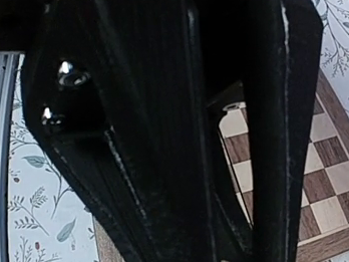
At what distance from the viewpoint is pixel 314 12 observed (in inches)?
3.16

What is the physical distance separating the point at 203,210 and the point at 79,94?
39 mm

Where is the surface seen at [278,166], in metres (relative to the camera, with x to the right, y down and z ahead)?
(0.023, 0.008, 0.074)

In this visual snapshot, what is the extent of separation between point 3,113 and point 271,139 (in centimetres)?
44.1

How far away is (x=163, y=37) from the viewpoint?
0.184 feet

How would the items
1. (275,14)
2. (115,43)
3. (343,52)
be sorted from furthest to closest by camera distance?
(343,52) > (275,14) > (115,43)

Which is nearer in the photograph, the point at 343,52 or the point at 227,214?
the point at 227,214

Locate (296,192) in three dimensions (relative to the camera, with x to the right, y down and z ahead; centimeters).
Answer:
(2.8, 1.4, 7.4)

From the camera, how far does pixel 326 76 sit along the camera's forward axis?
0.403 m

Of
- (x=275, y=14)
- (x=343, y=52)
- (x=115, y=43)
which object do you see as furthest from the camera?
(x=343, y=52)

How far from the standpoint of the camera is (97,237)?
1.005ft

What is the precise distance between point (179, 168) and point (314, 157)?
0.298m

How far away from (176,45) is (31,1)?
5.1cm

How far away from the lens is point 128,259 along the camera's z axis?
76mm

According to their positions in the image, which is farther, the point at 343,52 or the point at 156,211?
the point at 343,52

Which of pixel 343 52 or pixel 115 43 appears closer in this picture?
pixel 115 43

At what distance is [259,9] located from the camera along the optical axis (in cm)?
7.6

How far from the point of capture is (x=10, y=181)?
375 mm

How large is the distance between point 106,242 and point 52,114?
0.808 ft

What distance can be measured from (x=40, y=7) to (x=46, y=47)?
29mm

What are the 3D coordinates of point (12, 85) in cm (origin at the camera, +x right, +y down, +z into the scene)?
(-23.6, -6.6, 45.9)

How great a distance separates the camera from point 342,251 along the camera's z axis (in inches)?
10.58

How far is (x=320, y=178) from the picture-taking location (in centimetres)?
30.9
